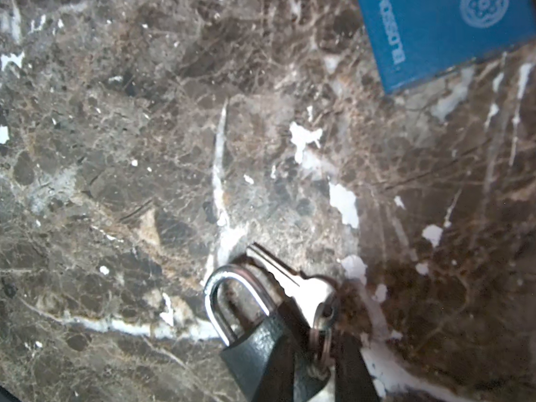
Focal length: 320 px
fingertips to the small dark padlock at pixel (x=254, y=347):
2.3 cm
